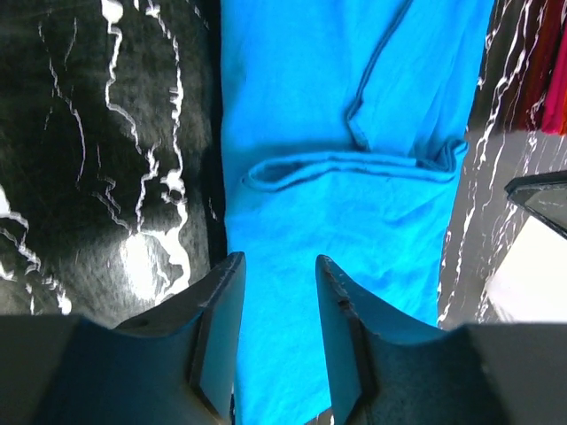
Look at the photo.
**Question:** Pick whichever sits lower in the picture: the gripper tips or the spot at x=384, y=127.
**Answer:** The gripper tips.

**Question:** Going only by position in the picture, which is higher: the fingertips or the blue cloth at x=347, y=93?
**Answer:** The blue cloth at x=347, y=93.

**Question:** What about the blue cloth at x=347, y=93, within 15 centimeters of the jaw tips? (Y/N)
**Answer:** Y.

